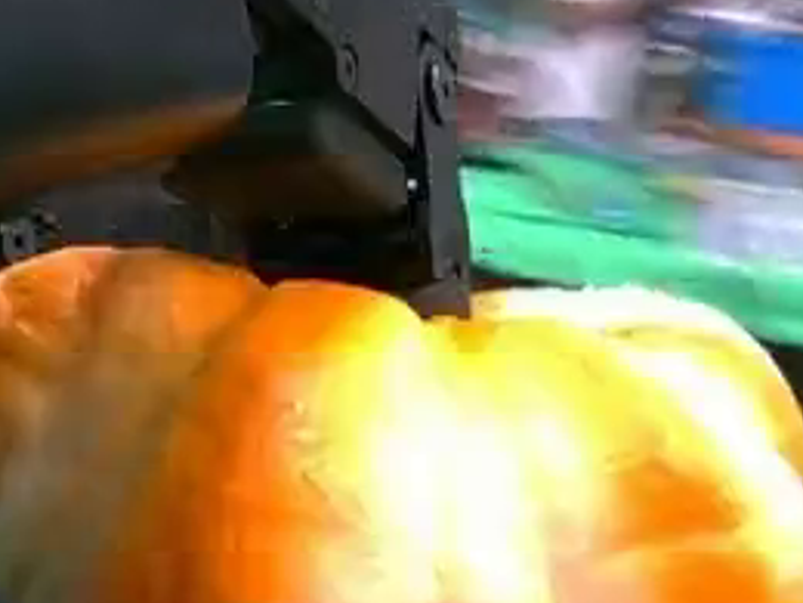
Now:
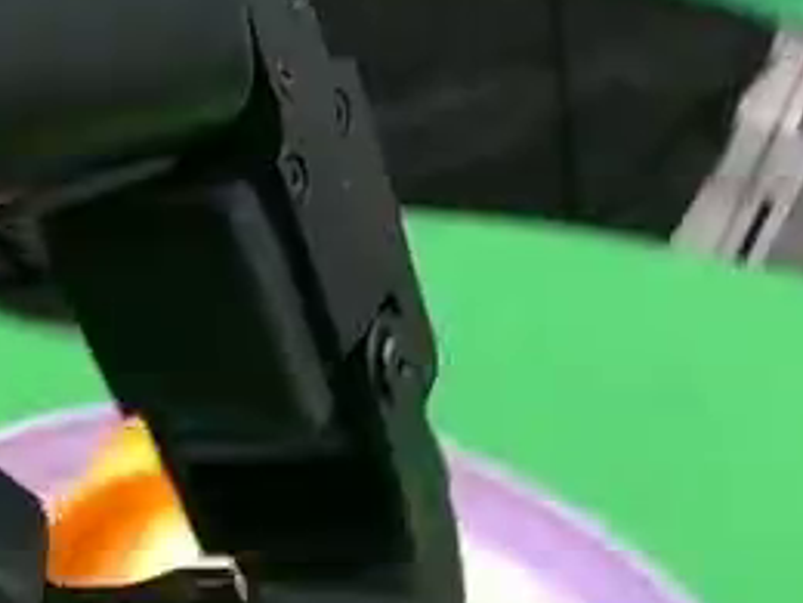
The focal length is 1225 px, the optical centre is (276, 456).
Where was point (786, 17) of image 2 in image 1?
out of view
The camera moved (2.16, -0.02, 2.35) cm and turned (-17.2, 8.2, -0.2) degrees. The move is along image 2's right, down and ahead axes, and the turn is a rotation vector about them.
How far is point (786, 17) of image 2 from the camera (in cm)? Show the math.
Same point in image 1: out of view, so can't triangulate
Estimated depth ~ 89.7 cm
